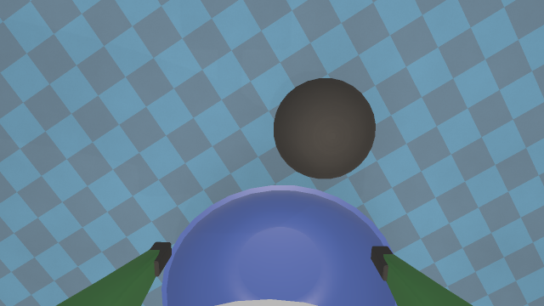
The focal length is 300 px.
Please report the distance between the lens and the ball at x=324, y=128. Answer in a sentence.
The camera is 14.1 centimetres from the ball at x=324, y=128.
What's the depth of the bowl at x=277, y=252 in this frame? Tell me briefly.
Depth: 21.0 centimetres.
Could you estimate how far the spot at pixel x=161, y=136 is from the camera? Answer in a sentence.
It's roughly 19.8 centimetres from the lens.
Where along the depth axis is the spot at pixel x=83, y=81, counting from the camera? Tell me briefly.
19.2 centimetres.
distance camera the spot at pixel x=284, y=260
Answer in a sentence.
I'd estimate 21.1 centimetres.
